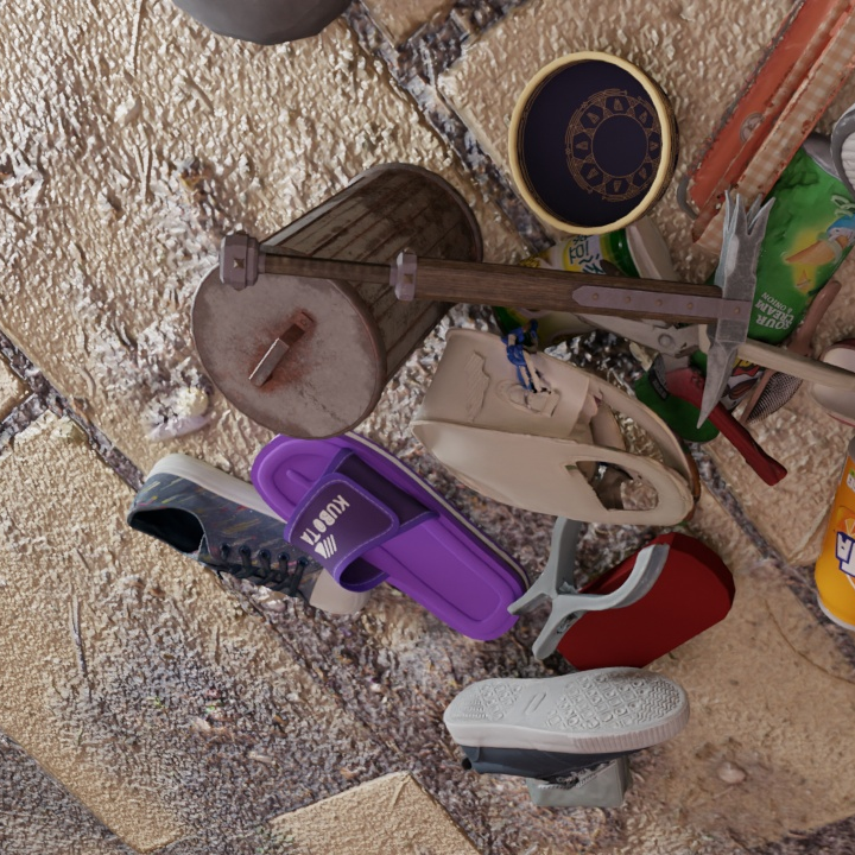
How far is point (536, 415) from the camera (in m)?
0.731
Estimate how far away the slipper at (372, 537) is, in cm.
92.9
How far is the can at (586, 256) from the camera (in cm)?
77.0
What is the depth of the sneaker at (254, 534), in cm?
99.1
